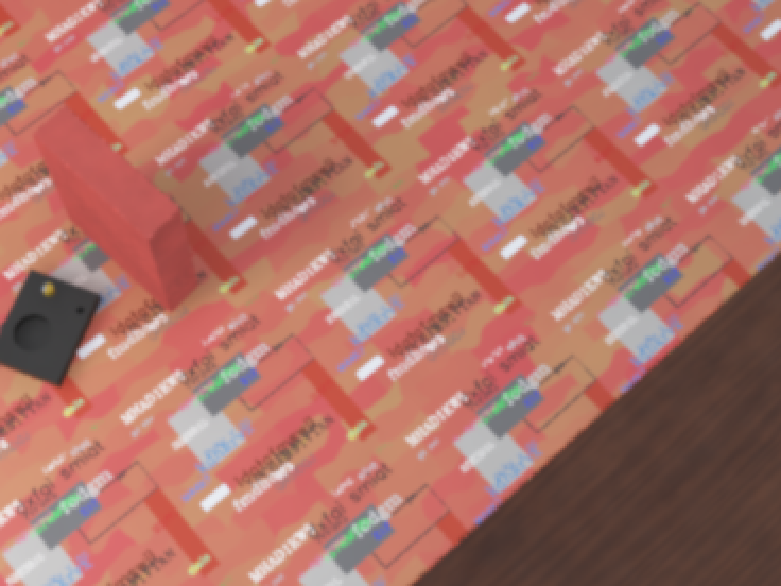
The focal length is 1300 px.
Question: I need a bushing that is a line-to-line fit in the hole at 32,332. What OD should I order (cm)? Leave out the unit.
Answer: 3.5

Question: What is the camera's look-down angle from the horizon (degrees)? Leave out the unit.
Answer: 70

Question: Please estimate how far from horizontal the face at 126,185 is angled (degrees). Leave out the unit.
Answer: 0

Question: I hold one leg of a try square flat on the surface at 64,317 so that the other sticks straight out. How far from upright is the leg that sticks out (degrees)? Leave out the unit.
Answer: 0

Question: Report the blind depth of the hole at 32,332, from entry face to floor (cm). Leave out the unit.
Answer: 1.2

